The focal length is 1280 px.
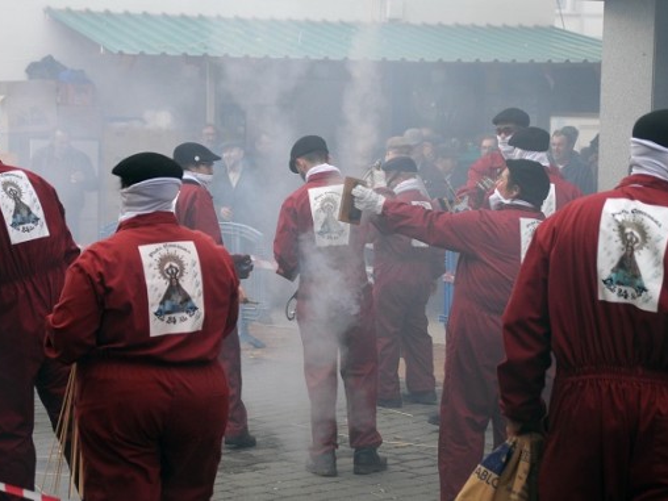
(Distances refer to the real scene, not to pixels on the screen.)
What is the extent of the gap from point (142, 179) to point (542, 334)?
1.56 metres

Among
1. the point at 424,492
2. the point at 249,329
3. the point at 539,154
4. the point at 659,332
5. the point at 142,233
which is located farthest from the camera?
the point at 249,329

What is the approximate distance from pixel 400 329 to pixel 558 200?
1855 millimetres

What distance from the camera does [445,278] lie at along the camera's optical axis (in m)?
11.1

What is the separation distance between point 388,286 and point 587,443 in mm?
5486

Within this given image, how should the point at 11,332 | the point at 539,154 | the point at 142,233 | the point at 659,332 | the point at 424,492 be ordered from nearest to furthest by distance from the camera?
the point at 659,332
the point at 142,233
the point at 11,332
the point at 424,492
the point at 539,154

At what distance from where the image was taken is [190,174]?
8000mm

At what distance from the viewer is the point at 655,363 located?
3851mm

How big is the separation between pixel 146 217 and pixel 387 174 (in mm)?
5455

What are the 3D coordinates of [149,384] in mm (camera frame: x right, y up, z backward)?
(-640, -465, -4432)

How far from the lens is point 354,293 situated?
7.45m

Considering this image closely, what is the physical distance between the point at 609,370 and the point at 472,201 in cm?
538

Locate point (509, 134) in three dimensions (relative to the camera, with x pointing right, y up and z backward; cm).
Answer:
(129, 85, -944)

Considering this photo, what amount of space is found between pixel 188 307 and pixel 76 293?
0.40 m

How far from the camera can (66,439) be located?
499 centimetres

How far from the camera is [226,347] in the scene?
7842 mm

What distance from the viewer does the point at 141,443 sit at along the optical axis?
4.48 meters

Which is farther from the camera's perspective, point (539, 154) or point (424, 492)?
point (539, 154)

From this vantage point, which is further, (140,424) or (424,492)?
(424,492)

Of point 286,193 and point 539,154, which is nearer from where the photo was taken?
point 539,154

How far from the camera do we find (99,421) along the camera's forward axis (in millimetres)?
4461

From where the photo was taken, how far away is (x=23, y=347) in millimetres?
5624

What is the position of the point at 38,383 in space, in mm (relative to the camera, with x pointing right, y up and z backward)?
(-1329, -598, -5754)
